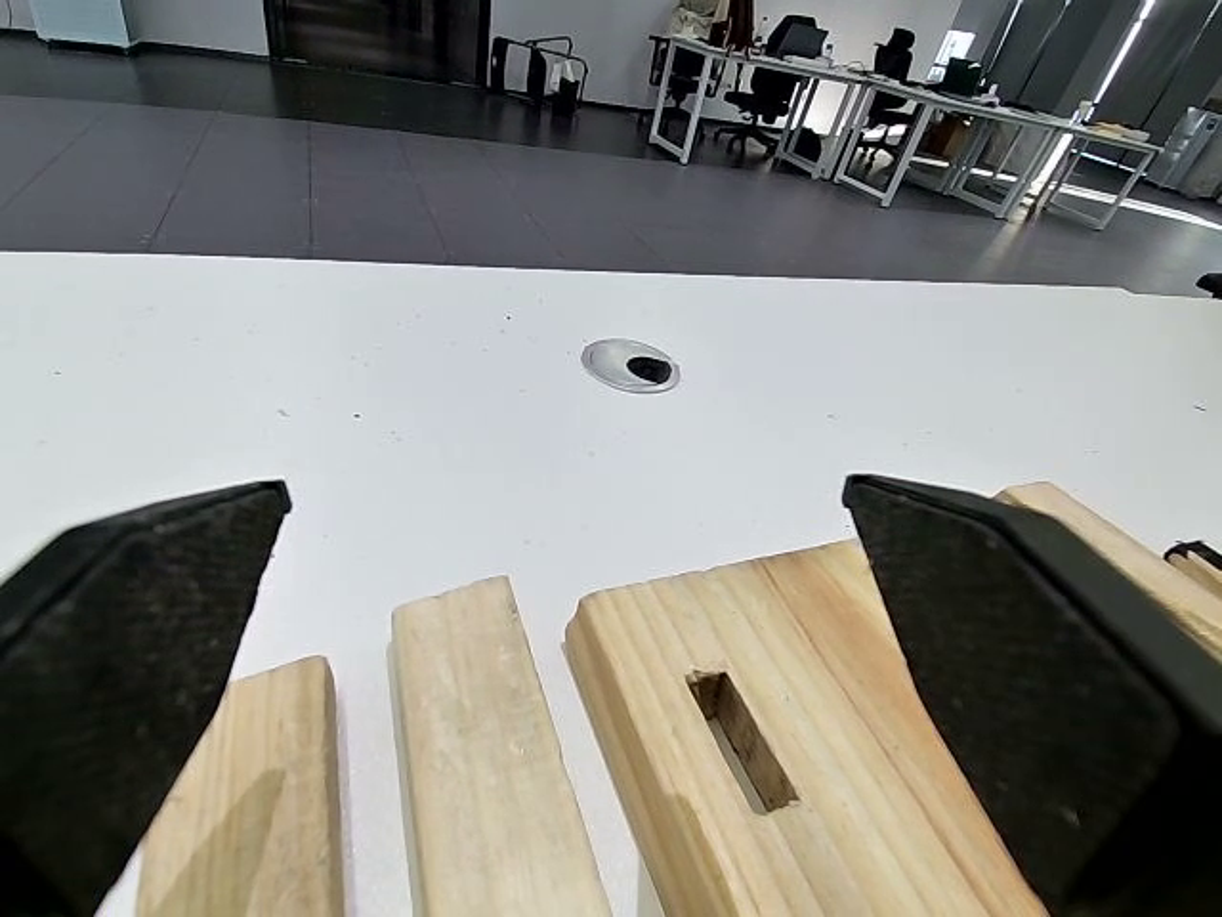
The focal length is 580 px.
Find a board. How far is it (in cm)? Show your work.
Pixel: (503, 845)
Edge pixels: (408, 788), (558, 743)
Apparent size = √((558 − 408)² + (788 − 743)²) = 157 px
Actual size ≈ 3.5 cm
Distance = focal length × actual size / apparent size = 580 × 3.5 / 157 = 12.9 cm
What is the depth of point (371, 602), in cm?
19.2
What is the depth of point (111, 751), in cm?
6.0
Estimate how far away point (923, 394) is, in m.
0.397
